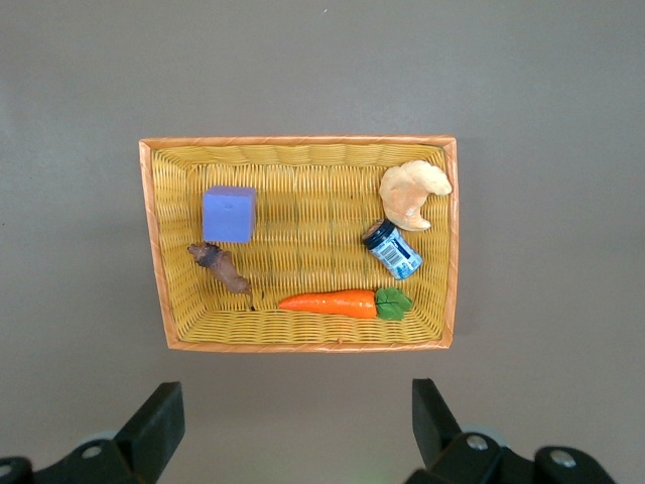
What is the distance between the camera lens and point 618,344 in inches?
23.59

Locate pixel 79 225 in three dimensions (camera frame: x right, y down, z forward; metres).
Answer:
(-0.360, -0.027, 0.566)

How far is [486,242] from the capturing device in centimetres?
56.8

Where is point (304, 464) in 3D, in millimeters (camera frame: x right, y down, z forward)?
(-34, 368, 646)

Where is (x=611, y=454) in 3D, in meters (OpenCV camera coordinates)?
(0.473, 0.348, 0.640)

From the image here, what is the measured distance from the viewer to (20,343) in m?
0.603

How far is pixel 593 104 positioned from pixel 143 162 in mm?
596

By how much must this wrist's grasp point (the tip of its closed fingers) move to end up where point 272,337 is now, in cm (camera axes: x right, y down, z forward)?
(-6.2, 7.1, 38.1)

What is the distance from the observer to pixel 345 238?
1.838 ft

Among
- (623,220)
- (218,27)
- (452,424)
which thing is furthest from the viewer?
(623,220)

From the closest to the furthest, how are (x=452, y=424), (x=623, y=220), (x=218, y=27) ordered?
(x=452, y=424), (x=218, y=27), (x=623, y=220)

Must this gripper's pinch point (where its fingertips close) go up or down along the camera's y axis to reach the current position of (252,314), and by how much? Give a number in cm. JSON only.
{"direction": "down", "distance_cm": 4.5}

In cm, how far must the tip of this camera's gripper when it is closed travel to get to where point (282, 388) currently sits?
48.8

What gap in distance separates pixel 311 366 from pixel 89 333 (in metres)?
0.349

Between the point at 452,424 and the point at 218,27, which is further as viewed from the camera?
the point at 218,27

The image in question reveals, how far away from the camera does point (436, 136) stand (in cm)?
47.8

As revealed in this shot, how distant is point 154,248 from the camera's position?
0.499m

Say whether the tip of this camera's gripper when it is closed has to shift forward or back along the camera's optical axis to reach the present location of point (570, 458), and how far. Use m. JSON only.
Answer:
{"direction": "back", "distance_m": 0.070}

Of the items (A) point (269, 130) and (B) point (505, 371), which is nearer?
(A) point (269, 130)

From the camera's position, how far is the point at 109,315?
1.947 ft

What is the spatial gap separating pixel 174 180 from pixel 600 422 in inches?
29.78

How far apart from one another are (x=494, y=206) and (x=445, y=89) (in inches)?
6.97

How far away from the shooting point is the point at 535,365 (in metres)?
0.608

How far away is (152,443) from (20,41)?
62.3cm

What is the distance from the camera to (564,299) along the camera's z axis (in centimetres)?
58.5

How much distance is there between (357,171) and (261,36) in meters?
0.219
